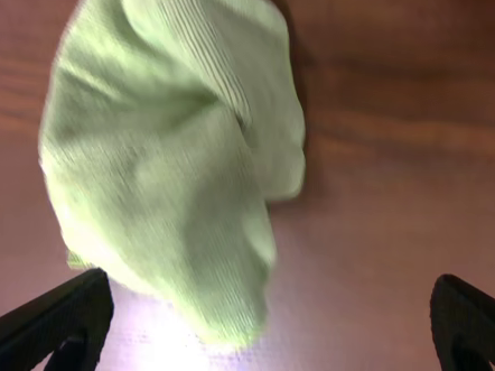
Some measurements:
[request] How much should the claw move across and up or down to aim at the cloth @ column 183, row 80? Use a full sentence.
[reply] Aiming the tool tip at the cloth @ column 183, row 80 without moving forward requires 46 mm left and 33 mm up.
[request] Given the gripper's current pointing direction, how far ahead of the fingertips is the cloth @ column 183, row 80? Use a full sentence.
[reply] The forward offset of the cloth @ column 183, row 80 from the gripper's fingertips along the gripper's axis is 124 mm.
